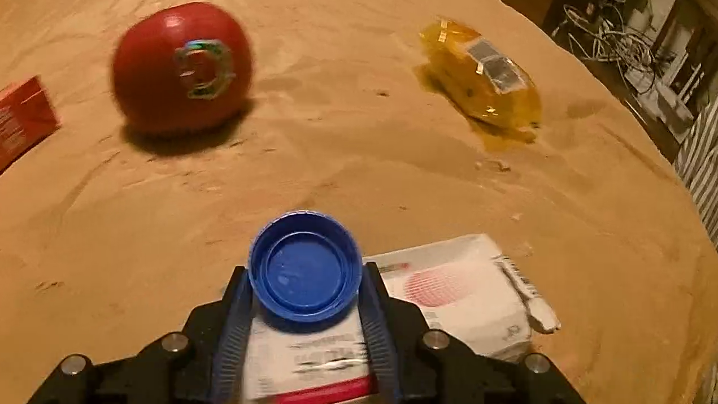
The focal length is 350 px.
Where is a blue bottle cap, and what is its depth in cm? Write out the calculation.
Location: (305, 266)
Endpoints: (276, 218), (335, 321)
Span in the image = sqrt((335 - 276)^2 + (321 - 218)^2) = 119 px
Physical span: about 4.2 cm
Depth = focal length * physical span / span in the image = 350 * 4.2 / 119 = 12.4 cm
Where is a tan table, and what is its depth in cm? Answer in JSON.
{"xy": [304, 170], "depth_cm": 17.4}
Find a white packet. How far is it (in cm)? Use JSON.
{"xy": [468, 292], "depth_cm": 12.3}
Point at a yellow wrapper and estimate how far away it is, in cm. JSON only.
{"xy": [484, 74], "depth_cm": 19.4}
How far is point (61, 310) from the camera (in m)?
0.11
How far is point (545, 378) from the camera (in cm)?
5.7
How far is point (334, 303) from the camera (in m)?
0.12
